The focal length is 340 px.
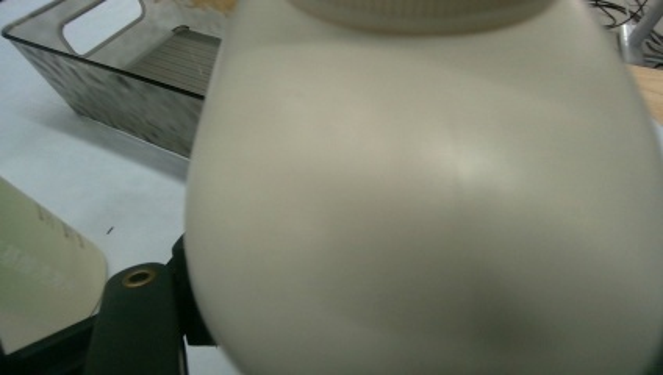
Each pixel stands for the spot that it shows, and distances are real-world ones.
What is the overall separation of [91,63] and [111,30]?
215 millimetres

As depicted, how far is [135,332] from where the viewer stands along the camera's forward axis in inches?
2.15

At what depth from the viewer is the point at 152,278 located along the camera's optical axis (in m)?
0.068

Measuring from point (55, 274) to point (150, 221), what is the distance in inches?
2.73

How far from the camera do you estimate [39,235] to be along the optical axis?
16.3cm

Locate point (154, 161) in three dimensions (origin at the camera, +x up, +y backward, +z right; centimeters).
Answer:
(2.0, -26.6, -13.9)

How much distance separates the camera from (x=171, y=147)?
26.2 cm

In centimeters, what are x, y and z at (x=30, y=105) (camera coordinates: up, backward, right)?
(7.5, -31.1, -27.7)

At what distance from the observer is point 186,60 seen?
0.340 meters

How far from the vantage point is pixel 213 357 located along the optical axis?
18.4cm

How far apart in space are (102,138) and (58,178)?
46mm

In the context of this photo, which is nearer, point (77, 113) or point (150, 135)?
point (150, 135)

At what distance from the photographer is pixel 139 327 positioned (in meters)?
0.055

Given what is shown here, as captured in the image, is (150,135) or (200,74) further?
(200,74)

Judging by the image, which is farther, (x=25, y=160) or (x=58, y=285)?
(x=25, y=160)

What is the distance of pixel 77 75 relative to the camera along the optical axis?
0.237 metres

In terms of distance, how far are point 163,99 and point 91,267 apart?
0.356 feet

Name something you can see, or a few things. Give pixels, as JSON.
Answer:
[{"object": "bottle", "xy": [421, 203]}]
